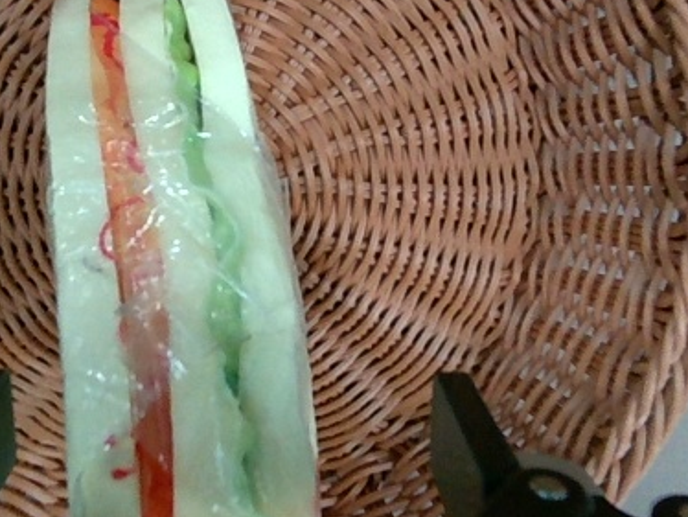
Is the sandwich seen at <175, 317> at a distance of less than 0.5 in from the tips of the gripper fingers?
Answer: no
